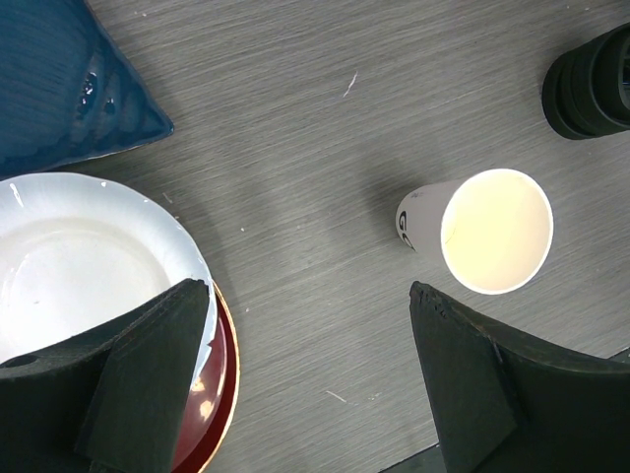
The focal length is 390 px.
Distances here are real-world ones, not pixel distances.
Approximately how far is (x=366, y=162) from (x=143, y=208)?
0.193 metres

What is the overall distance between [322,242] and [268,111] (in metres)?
0.124

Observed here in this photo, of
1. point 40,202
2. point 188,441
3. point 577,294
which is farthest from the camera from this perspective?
point 577,294

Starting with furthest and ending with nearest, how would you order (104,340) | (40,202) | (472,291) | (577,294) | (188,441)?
(577,294) > (472,291) > (188,441) > (40,202) > (104,340)

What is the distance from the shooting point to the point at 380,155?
0.355 m

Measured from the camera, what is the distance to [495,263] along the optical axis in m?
0.296

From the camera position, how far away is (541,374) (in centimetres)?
6.3

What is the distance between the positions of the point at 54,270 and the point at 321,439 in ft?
0.931

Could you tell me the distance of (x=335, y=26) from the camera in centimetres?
33.2

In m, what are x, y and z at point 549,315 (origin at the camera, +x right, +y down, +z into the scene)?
(0.254, 0.084, 0.416)

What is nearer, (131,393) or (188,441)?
(131,393)

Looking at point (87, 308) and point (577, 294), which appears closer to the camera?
point (87, 308)

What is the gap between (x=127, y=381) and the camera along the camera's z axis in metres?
0.085

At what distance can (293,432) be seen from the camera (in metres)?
0.373

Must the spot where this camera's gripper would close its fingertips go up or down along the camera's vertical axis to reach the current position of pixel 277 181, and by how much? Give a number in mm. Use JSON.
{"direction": "up", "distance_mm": 68}

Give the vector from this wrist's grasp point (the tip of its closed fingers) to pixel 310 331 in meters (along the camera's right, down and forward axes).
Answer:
(-0.002, 0.069, 0.214)

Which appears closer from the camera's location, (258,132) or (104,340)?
(104,340)

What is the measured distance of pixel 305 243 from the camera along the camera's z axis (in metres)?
0.351

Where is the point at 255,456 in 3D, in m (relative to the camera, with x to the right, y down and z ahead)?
(-0.058, 0.209, 0.368)

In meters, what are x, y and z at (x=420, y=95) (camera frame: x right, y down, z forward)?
(0.097, -0.132, 0.355)

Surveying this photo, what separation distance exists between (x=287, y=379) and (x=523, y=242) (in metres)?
0.237

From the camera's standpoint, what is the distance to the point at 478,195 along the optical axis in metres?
0.316

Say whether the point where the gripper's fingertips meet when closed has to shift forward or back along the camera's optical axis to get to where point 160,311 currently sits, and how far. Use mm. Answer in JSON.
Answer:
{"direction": "back", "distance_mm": 44}

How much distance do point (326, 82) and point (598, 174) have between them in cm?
30.7

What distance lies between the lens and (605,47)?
320 millimetres

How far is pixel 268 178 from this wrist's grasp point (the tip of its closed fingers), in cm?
20.4

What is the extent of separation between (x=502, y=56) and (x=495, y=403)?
0.382 meters
